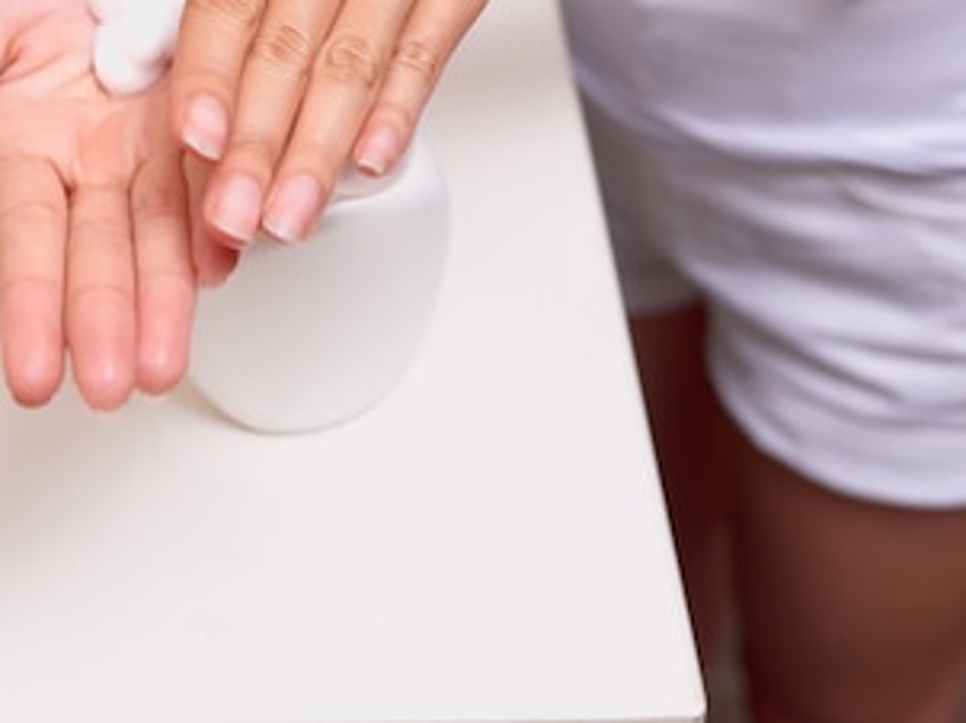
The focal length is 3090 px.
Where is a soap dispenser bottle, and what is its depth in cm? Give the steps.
Location: (327, 305)
Endpoints: (225, 414), (443, 177)
Apparent span = √((443 - 225)² + (414 - 177)²) = 322 px
Real span ≈ 8.6 cm
Depth = focal length · real span / apparent span = 3090 · 8.6 / 322 = 82.5 cm
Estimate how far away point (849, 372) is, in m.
1.084
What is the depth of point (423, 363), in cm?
87.2
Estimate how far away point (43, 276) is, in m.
0.786
